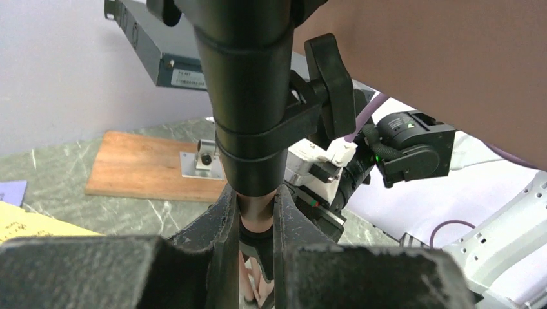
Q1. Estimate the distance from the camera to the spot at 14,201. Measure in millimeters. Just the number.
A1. 434

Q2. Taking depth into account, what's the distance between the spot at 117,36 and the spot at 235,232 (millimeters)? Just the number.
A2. 639

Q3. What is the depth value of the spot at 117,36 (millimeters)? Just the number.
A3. 572

